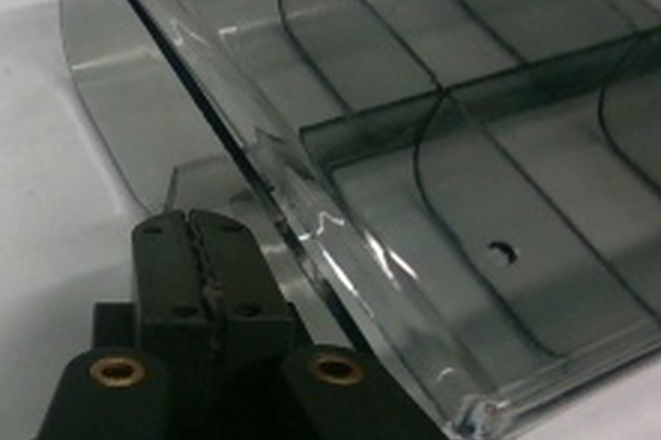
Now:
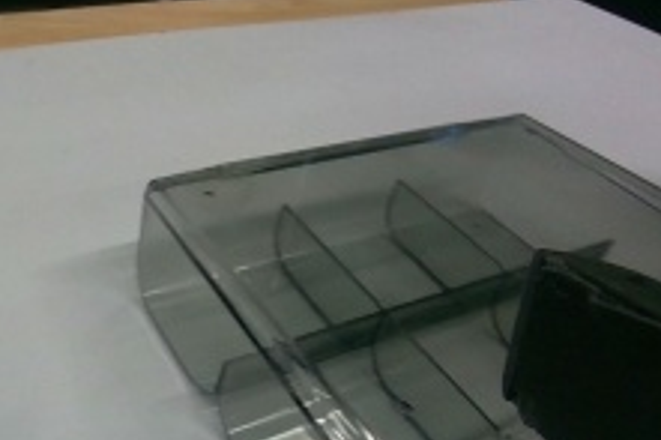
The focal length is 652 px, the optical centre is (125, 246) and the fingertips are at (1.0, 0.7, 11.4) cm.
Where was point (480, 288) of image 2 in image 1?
[590, 62]
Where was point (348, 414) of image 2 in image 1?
[371, 250]
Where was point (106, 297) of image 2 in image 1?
[18, 76]
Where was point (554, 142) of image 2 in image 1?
out of view
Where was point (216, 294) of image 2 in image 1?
[169, 62]
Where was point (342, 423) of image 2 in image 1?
[357, 264]
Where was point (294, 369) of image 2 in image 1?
[289, 182]
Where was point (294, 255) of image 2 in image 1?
[306, 13]
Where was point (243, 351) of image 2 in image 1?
[207, 153]
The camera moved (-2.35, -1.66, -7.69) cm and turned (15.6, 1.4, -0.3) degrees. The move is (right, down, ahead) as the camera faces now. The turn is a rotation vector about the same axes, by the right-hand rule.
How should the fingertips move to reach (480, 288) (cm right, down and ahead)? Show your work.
Same point in image 1: (590, 62)
Lens distortion: small
With the camera's turn undone = (590, 62) rotated by (-15.6, -1.4, 0.3) degrees = (550, 248)
Disparity in x = 550 - 480 = 70 px
Pixels from centre = 550 - 125 = 425 px
Depth = (focal length · move right - pixels from centre · move ahead) / disparity = (652 · (-2.35) - 425 · (-7.69)) / 70 = (-1532.2 - (-3268.25)) / 70 = 1736.05 / 70 = 24.8 cm
Right of the camera = (x - centre x) · depth / focal length = (480 - 125) · 24.8 / 652 = 13.5 cm
Down from the camera = (y - centre y) · depth / focal length = (288 - 246) · 24.8 / 652 = 1.6 cm
From the fingertips = (right, down, depth) - fingertips = (13.5, 1.6, 24.8) - (1.0, 0.7, 11.4) = (12.5, 0.9, 13.4) cm
Between the fingers? no
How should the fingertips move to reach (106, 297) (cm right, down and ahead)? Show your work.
Same point in image 1: (18, 76)
Lens distortion: small
With the camera's turn undone = (18, 76) rotated by (-15.6, -1.4, 0.3) degrees = (6, 256)
Disparity in x = 6 - 106 = -100 px
Pixels from centre = 6 - 125 = -119 px
Depth = (focal length · move right - pixels from centre · move ahead) / disparity = (652 · (-2.35) - (-119) · (-7.69)) / (-100) = (-1532.2 - 915.11) / (-100) = -2447.31 / (-100) = 24.5 cm
Right of the camera = (x - centre x) · depth / focal length = (106 - 125) · 24.5 / 652 = -0.7 cm
Down from the camera = (y - centre y) · depth / focal length = (297 - 246) · 24.5 / 652 = 1.9 cm
From the fingertips = (right, down, depth) - fingertips = (-0.7, 1.9, 24.5) - (1.0, 0.7, 11.4) = (-1.7, 1.2, 13.1) cm
Between the fingers? no
